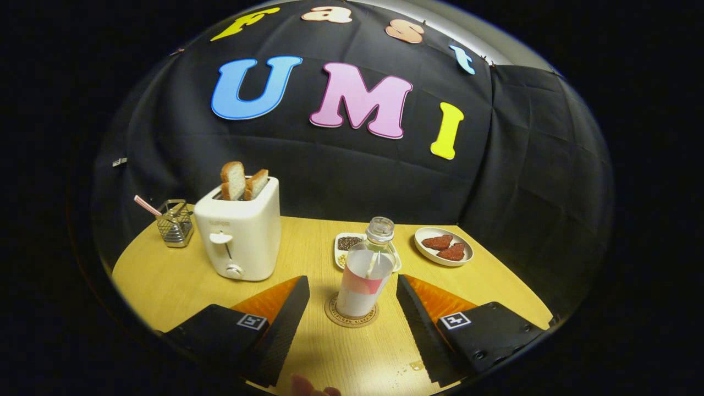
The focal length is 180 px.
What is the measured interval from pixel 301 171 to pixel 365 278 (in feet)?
1.63

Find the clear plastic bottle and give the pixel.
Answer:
(367, 272)

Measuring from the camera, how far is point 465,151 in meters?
0.79

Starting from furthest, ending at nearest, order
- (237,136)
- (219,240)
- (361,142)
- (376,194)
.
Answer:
(376,194) > (361,142) > (237,136) > (219,240)

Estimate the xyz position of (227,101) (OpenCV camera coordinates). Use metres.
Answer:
(-0.434, -0.402, 0.385)

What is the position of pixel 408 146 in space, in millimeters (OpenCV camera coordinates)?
(207, -270, 667)

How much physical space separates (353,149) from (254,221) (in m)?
0.48

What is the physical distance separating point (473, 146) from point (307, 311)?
108.3 cm

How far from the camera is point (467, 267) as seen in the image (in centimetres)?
43.3

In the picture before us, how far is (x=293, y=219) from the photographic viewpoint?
1.795ft

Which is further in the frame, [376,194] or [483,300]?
[376,194]

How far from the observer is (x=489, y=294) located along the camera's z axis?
0.31 m

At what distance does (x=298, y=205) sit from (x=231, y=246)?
41.6 cm

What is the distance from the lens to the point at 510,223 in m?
0.75

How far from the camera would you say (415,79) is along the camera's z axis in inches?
21.94

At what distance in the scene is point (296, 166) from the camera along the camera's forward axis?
0.57 m

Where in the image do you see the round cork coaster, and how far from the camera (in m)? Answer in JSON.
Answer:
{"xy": [353, 323], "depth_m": 0.227}

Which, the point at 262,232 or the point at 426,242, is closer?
the point at 262,232

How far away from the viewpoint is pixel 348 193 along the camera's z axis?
0.67 meters
